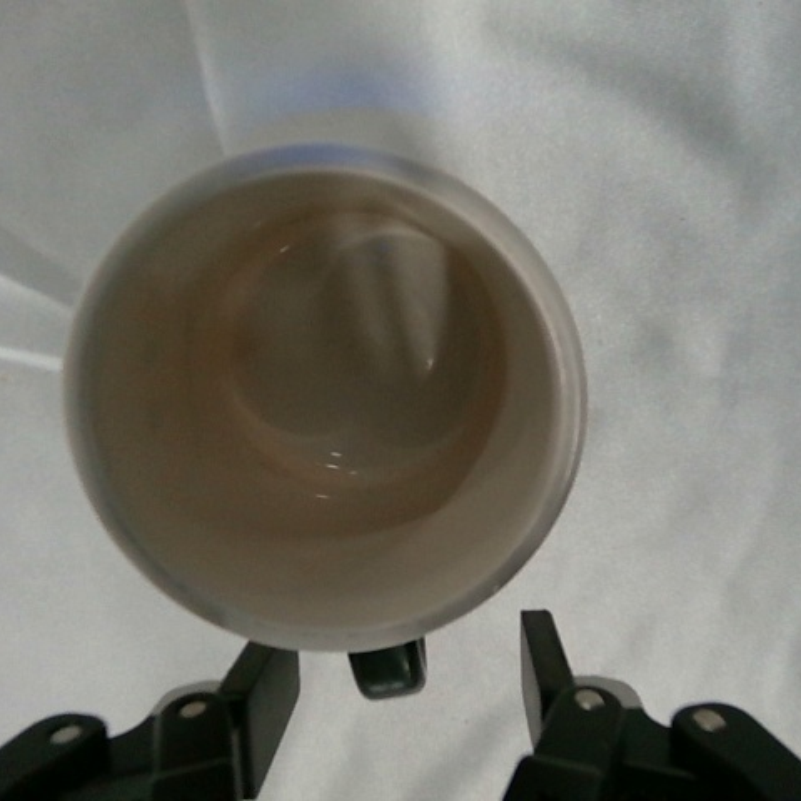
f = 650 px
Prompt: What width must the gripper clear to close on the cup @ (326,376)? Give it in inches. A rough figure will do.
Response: 4

